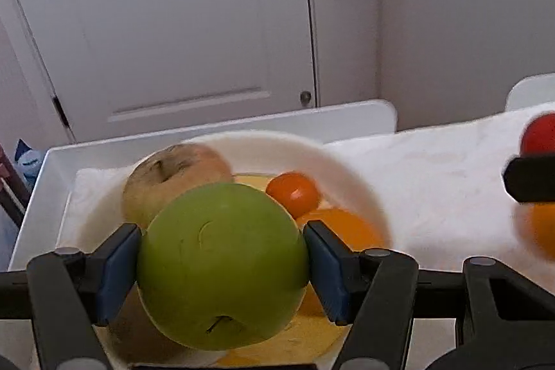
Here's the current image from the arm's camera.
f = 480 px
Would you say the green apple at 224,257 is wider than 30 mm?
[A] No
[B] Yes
B
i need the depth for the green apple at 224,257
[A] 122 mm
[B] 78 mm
A
